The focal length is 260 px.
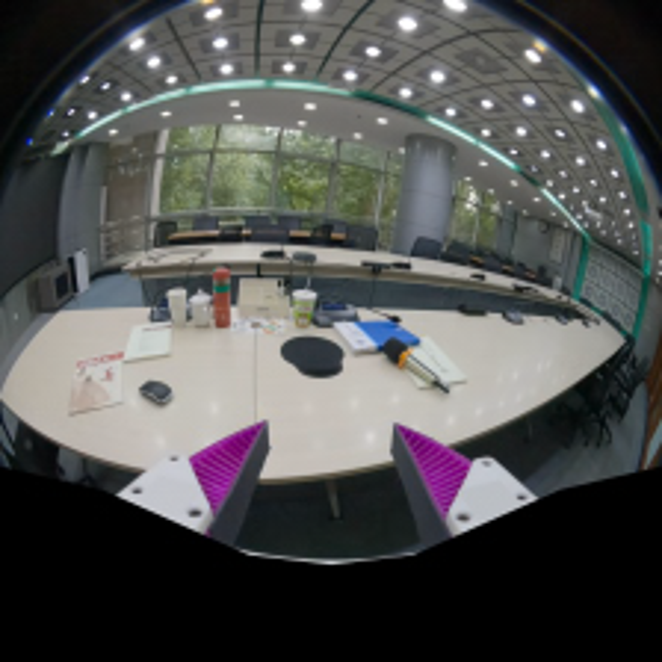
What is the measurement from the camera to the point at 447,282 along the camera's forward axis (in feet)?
8.398

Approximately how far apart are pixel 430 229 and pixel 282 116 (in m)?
3.474

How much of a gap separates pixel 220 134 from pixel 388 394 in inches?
232.25

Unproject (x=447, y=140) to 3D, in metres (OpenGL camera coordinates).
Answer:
(2.165, 3.535, -3.436)

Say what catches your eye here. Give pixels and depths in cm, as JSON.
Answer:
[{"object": "large pale curved table", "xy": [326, 415], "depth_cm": 61.6}, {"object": "dark round mouse mat", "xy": [311, 356], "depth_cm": 84.1}, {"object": "small dark mouse", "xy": [155, 391], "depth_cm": 53.9}]

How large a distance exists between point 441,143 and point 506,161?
5.419ft

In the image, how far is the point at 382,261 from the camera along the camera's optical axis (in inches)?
101.54

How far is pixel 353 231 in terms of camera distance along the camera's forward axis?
3607mm

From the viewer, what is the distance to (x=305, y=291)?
101.5 cm

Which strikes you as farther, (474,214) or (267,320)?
(474,214)

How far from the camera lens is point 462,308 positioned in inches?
57.62

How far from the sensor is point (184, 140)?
11.824 ft

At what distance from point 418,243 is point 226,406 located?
4.027 meters

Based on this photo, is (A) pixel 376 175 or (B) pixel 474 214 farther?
(B) pixel 474 214

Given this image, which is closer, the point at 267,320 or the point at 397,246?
the point at 267,320

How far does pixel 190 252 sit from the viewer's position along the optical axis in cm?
215.8

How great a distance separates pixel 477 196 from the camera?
6046 millimetres

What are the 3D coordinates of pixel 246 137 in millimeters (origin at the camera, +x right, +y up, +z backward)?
(-1796, 4087, -4103)
